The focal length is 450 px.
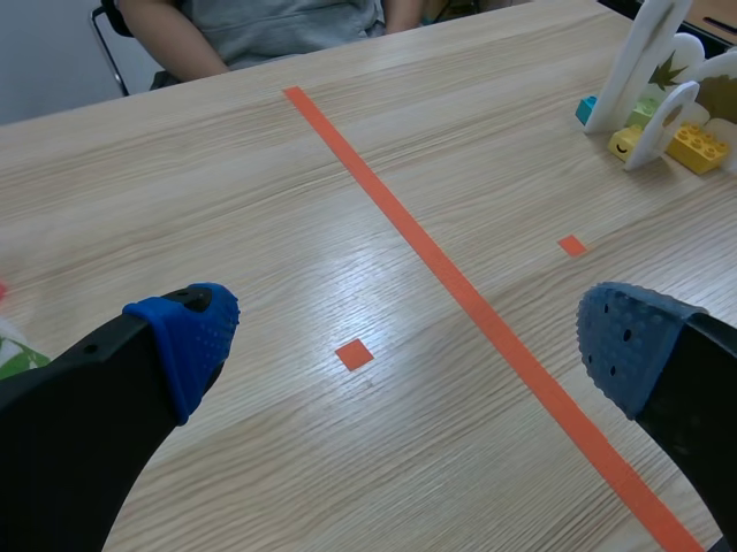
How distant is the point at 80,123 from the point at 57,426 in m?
0.489

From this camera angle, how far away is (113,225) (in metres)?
0.370

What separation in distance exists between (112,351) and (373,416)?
0.233 metres

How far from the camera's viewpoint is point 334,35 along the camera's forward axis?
0.757 m

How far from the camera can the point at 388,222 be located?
1.273 ft

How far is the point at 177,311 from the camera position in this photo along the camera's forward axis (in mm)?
87

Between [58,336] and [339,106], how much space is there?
0.337 meters

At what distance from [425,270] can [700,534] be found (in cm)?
23.7

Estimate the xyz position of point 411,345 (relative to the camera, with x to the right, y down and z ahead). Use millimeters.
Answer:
(28, 43, 321)

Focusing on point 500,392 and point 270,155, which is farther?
point 270,155

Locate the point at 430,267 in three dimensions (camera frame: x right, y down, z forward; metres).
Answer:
(0.046, -0.014, 0.363)

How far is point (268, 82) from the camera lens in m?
0.501

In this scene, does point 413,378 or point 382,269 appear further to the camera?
point 382,269

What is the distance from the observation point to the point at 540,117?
490 mm

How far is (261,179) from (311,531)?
0.953 feet

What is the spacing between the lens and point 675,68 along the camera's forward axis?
0.451 m

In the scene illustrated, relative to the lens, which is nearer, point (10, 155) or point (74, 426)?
point (74, 426)

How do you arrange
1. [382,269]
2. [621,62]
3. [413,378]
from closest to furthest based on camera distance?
1. [413,378]
2. [382,269]
3. [621,62]

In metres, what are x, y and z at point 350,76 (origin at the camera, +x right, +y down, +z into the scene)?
(-0.025, -0.239, 0.515)

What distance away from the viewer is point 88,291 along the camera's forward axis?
333 millimetres

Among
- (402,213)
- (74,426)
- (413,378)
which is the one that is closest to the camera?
(74,426)

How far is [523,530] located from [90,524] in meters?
0.249

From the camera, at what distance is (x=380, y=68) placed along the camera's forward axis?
0.528 metres
